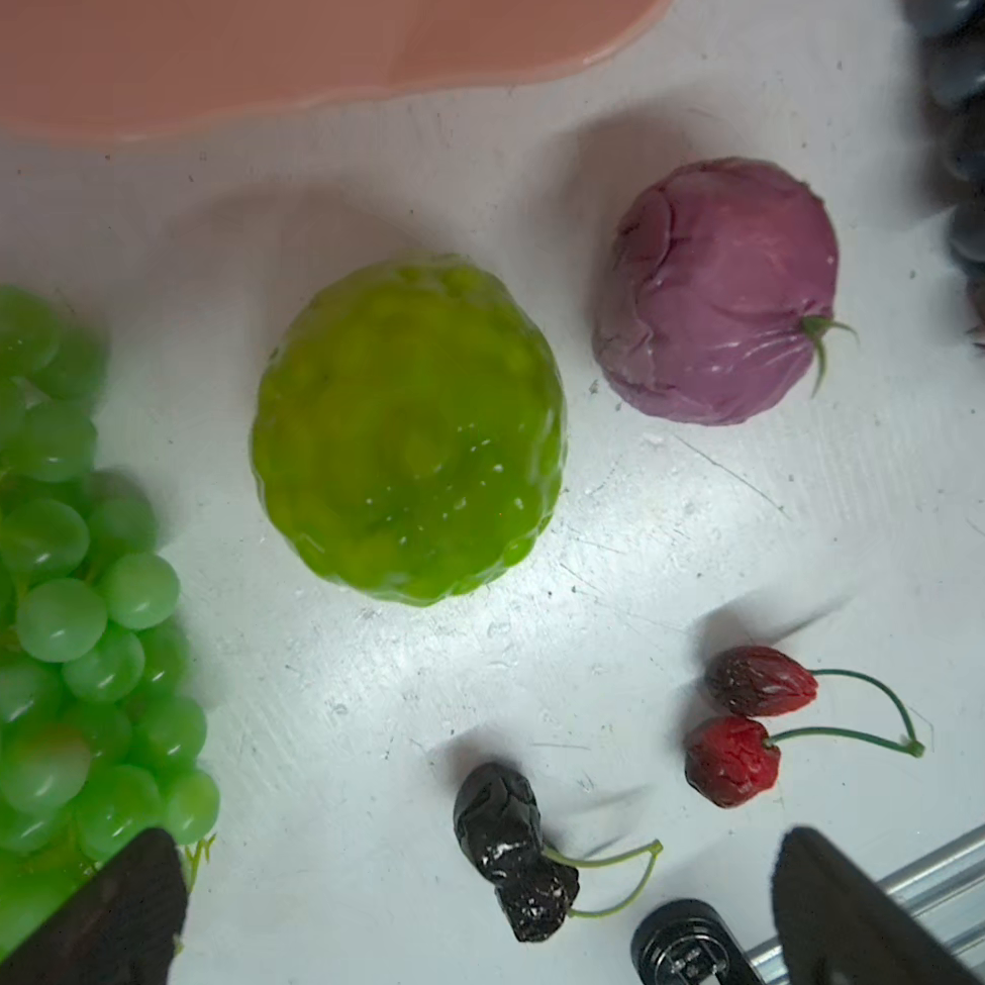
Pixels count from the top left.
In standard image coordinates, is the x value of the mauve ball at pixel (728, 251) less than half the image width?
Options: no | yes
no

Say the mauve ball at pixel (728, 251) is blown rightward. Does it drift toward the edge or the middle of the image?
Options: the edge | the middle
the edge

